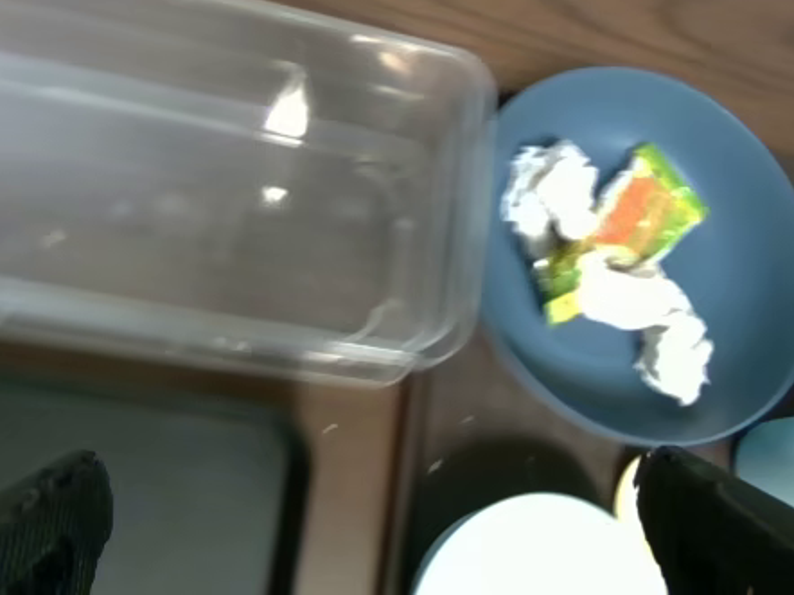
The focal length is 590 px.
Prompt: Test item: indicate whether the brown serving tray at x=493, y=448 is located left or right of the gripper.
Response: right

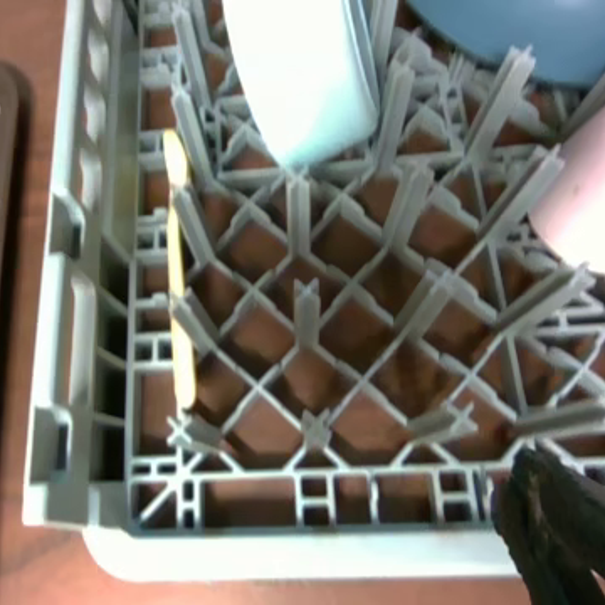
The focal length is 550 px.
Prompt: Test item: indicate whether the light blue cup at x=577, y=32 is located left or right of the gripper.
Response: right

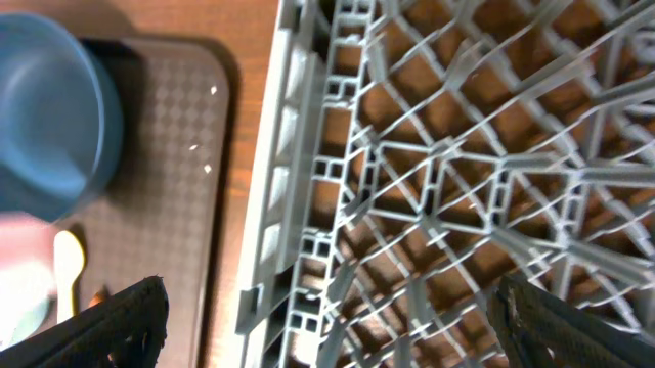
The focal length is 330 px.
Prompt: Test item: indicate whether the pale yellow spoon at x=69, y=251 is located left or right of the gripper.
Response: left

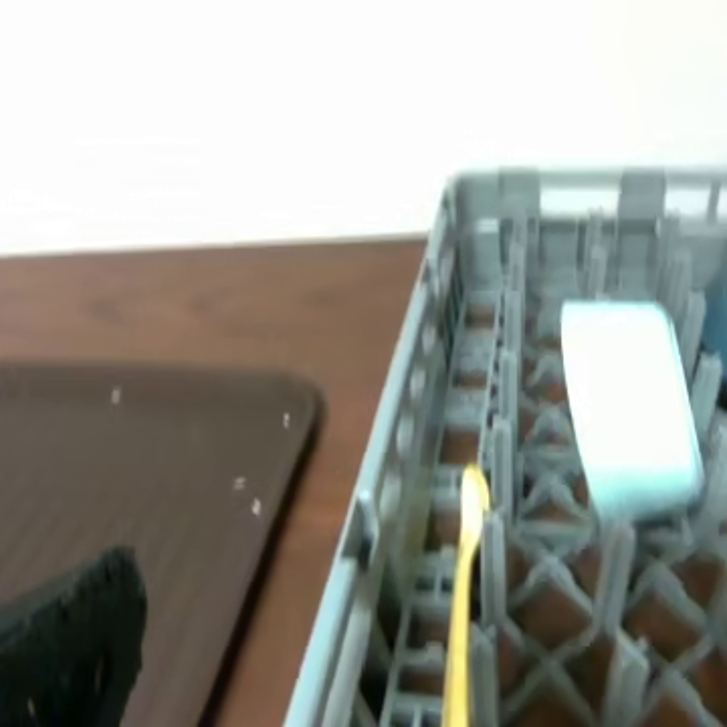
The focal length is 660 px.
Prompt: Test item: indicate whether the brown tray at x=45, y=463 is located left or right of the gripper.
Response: left

